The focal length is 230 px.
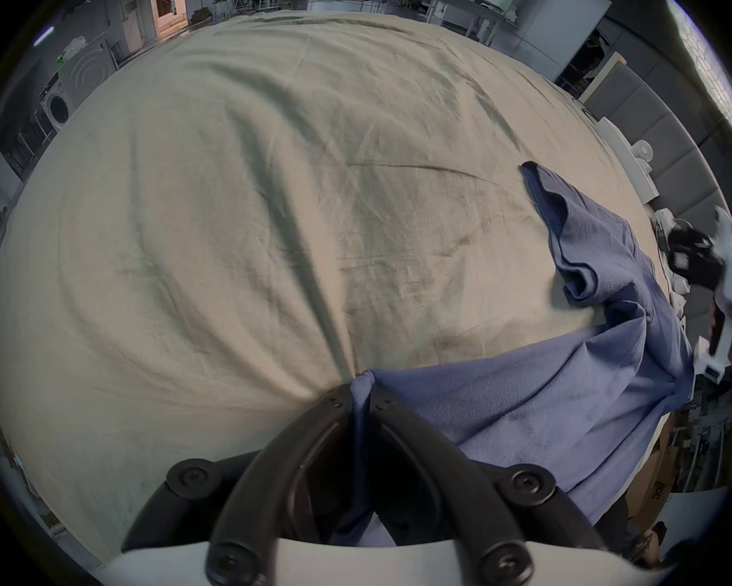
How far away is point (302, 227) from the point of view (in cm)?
9.7

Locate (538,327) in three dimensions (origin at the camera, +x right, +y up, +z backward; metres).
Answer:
(0.101, -0.021, -0.111)

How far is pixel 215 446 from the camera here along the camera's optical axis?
0.068 m

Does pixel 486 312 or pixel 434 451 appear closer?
pixel 434 451

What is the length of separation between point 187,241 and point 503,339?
0.164 meters

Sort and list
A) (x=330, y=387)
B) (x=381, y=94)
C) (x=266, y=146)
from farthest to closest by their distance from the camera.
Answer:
(x=381, y=94), (x=266, y=146), (x=330, y=387)

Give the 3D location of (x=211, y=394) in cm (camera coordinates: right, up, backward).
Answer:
(-6.2, -4.1, -7.4)

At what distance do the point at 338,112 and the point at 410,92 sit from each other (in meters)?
0.081

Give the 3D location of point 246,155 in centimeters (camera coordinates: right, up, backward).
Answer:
(-6.7, 7.6, -10.4)

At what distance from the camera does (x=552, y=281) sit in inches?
4.75

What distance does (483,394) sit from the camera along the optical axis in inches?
3.73

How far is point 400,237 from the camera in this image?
0.342 ft

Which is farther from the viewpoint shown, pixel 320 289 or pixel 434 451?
pixel 320 289

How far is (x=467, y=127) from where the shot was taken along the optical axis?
0.144 meters

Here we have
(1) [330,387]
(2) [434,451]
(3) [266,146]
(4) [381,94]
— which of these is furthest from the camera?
(4) [381,94]

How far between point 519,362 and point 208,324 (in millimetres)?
149

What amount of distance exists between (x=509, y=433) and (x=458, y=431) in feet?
0.107

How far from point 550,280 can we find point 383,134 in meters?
0.143

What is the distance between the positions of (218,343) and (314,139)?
11.8 centimetres

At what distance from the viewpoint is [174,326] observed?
0.077m

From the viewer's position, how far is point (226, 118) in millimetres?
111

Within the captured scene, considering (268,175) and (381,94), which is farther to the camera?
(381,94)

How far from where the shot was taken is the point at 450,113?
5.79 inches
